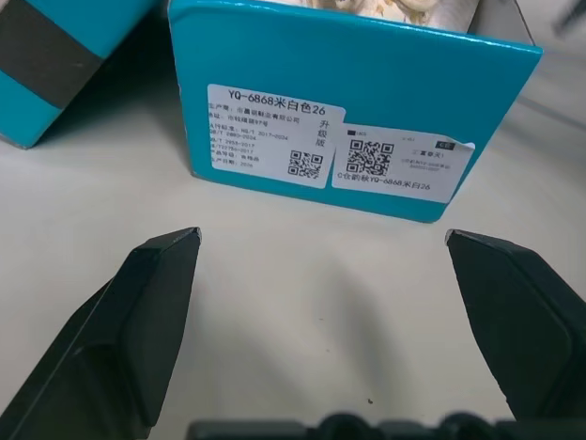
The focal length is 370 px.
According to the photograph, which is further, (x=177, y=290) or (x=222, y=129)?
(x=222, y=129)

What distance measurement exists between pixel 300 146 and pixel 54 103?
11.2 cm

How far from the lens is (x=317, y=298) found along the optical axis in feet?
0.484

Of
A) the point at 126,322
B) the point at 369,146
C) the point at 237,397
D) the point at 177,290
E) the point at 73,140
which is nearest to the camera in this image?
the point at 126,322

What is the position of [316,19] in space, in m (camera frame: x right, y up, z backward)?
(0.007, 0.063, -0.115)

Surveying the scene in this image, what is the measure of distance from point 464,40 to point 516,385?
0.099 m

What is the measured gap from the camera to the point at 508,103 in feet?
0.420

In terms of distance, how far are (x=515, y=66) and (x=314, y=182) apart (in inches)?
3.44

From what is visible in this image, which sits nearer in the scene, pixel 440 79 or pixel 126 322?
pixel 126 322

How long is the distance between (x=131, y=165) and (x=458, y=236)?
152 mm

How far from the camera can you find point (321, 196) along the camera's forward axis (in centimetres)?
17.6

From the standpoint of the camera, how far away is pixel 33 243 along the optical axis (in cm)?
14.9

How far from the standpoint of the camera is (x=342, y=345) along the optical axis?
136 mm

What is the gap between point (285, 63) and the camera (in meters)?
0.129

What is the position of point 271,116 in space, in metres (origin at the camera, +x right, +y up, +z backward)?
(-0.008, 0.041, -0.147)

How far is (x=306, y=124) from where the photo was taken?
0.147 meters

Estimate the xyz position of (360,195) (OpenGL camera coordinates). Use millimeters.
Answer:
(31, 11, -171)

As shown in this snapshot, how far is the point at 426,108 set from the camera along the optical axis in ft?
0.439

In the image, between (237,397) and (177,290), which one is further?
(237,397)

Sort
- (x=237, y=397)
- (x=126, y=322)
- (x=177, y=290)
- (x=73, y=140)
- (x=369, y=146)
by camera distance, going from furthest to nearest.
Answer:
(x=73, y=140), (x=369, y=146), (x=237, y=397), (x=177, y=290), (x=126, y=322)

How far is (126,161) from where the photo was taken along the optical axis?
0.596 ft

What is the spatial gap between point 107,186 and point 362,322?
0.129 metres

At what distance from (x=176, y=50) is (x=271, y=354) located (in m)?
0.115
